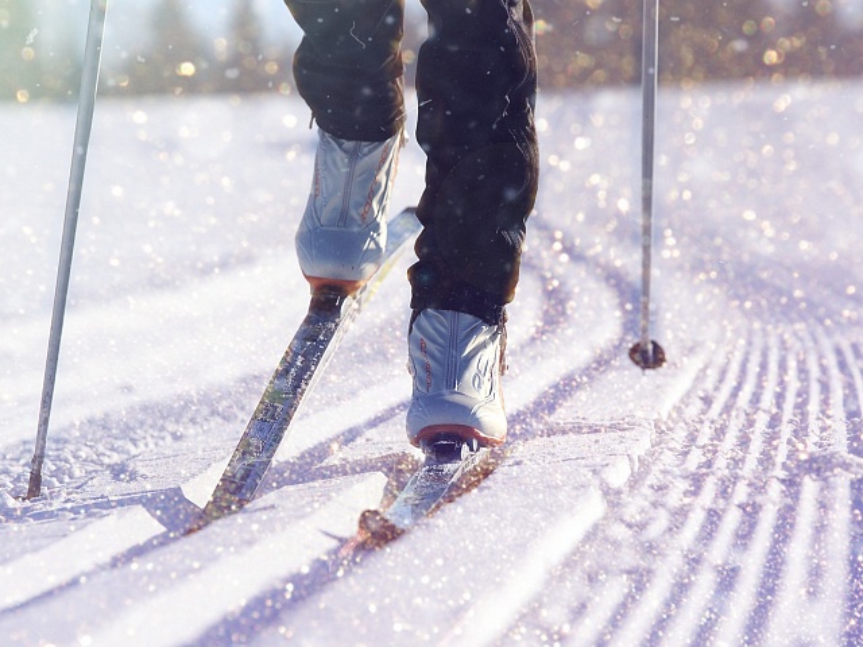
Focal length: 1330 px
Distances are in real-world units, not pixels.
pixel 3,321 / pixel 27,365 distance: 13 cm
far object the white ski boot seen at 347,212 vs pixel 10,306: Pixel 10,306
true distance pixel 453,209 to the white ski boot seen at 347,212: 21 cm
